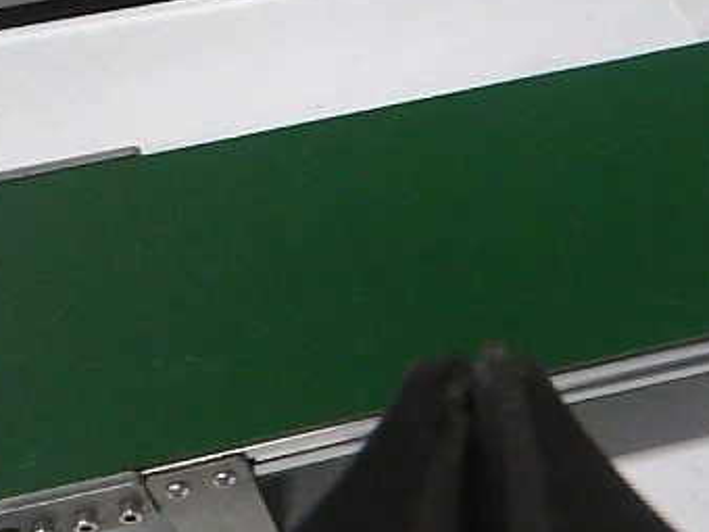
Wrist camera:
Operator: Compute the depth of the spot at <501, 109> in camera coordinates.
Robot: approximately 0.43 m
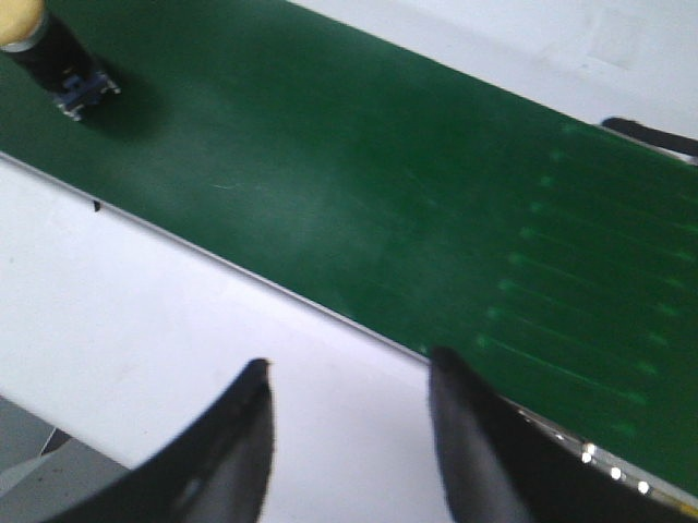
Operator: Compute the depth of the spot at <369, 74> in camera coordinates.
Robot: approximately 0.30 m
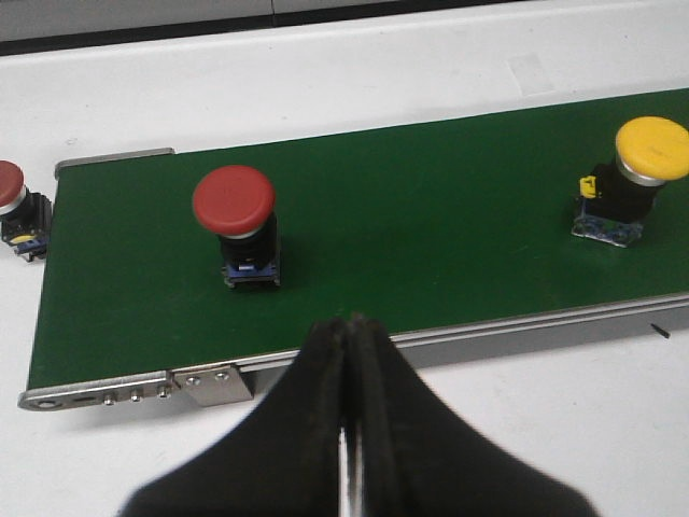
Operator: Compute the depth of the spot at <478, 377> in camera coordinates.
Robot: approximately 0.35 m
